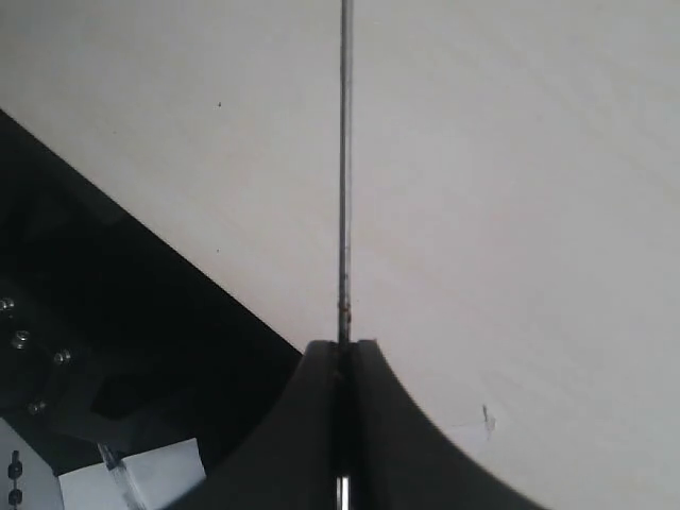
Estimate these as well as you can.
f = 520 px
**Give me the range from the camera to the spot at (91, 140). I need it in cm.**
About 32.6cm.

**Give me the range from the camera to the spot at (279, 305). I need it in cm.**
About 29.5cm.

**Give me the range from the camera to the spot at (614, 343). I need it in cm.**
About 24.0cm.

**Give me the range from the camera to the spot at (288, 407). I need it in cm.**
About 8.7cm.

